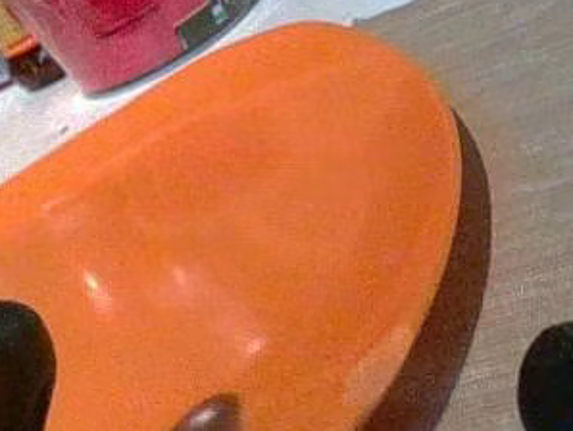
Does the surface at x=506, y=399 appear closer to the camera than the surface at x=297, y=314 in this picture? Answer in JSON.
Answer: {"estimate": true}
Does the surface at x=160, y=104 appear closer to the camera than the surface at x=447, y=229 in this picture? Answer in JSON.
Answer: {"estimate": false}
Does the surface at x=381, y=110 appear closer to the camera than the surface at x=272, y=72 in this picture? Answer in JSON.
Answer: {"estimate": true}
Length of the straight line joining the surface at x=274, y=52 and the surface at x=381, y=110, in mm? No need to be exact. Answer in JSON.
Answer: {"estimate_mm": 66}
